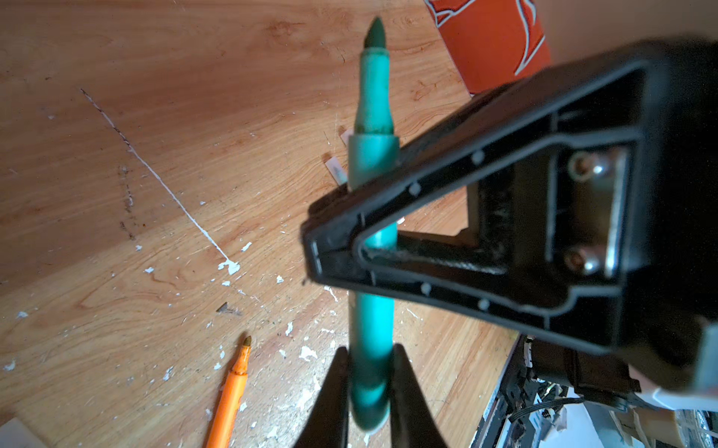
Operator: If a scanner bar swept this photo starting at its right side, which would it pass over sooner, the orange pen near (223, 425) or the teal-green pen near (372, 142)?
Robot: The teal-green pen.
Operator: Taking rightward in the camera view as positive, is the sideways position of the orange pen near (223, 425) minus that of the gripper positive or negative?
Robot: Negative.
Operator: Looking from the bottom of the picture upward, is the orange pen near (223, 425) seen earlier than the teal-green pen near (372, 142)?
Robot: Yes.
